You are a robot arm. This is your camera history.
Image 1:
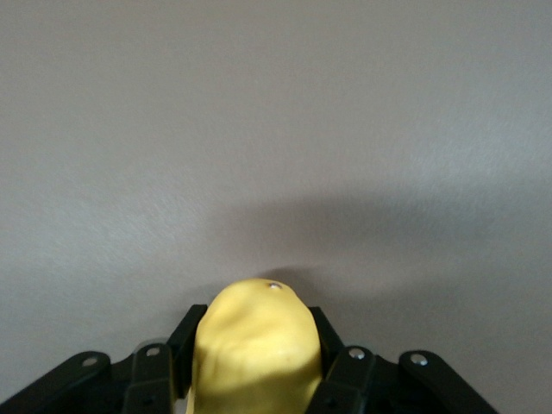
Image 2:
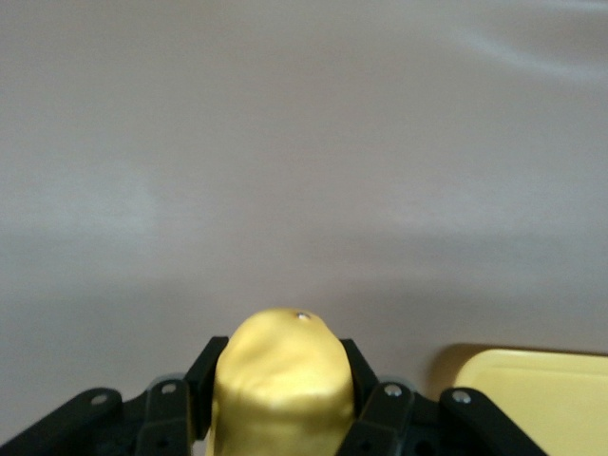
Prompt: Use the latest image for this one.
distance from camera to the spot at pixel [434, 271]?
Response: 33.7 centimeters

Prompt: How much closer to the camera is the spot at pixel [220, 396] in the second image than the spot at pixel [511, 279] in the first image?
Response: 5.0 centimeters

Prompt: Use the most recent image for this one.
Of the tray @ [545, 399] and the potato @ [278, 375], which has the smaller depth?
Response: the potato

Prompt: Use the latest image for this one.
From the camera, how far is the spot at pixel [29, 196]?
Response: 32.3 centimeters

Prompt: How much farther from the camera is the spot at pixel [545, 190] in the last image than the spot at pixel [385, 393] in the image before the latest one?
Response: 23.9 centimeters

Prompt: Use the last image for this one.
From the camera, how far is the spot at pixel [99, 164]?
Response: 32.6 centimeters

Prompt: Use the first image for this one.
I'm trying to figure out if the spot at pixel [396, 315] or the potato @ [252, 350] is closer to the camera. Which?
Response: the potato @ [252, 350]

